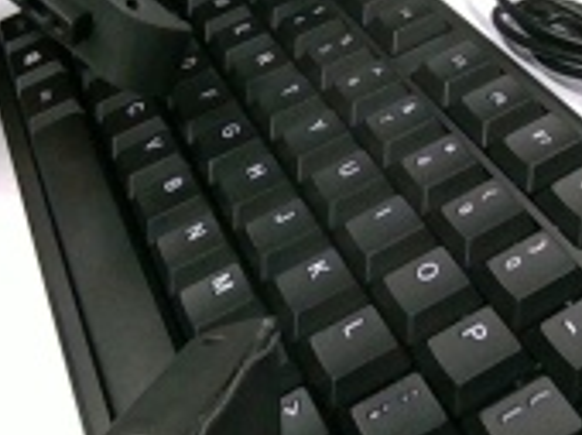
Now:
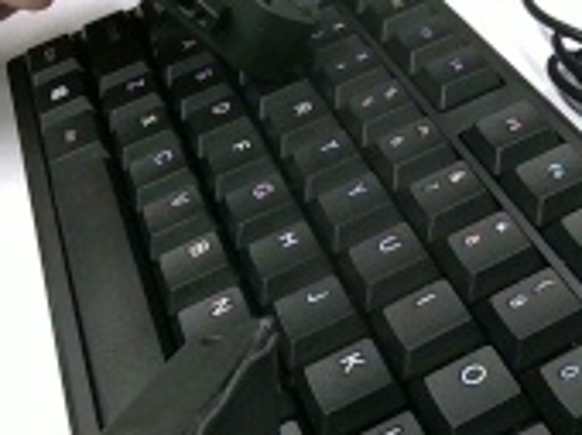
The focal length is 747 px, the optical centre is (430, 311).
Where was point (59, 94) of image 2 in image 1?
[32, 59]
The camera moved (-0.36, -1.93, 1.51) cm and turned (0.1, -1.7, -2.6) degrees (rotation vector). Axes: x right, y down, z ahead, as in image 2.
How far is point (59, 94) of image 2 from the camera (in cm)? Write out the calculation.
Same point in image 1: (32, 59)
Lens distortion: small
With the camera's turn undone = (32, 59) rotated by (-0.1, 1.7, 2.6) degrees = (72, 47)
Disparity in y = 47 − 94 = -47 px
Pixels from centre = 47 − 311 = -264 px
Depth = (focal length × move down − pixels from centre × move ahead) ÷ disparity = (747 × (-1.93) − (-264) × 1.51) ÷ (-47) = (-1441.71 − (-398.64)) ÷ (-47) = -1043.07 ÷ (-47) = 22.2 cm
